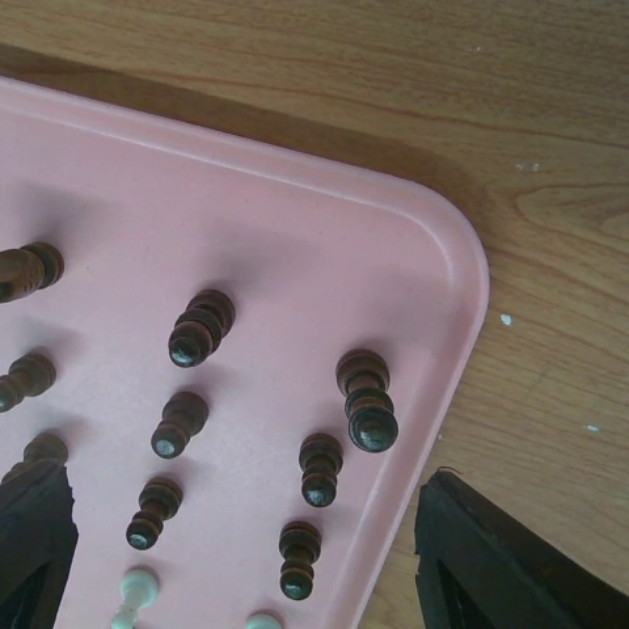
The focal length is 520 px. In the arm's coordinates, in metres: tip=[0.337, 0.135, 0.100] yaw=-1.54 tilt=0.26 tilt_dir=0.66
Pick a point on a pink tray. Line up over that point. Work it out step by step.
Pink tray: pixel (337, 258)
Going straight down, the gripper lands at: (289, 353)
Offset right in the picture ≈ 0.015 m
Offset up in the picture ≈ 0.034 m
Picture right, in the arm's axes = (cos(yaw), sin(yaw)) = (cos(-1.54), sin(-1.54)) = (0.031, -1.000)
Picture up, in the arm's axes = (-sin(yaw), cos(yaw)) = (1.000, 0.031)
Move = offset right · picture right + offset up · picture up = 0.015 · (0.031, -1.000) + 0.034 · (1.000, 0.031) = (0.034, -0.014) m
Goal = tip + move = (0.337, 0.135) + (0.034, -0.014) = (0.371, 0.121) m
Distance to move = √(0.034² + (-0.014)²) = 0.037 m
Lined up before moving (within 0.02 m)? 0.037 ≥ 0.02, so no
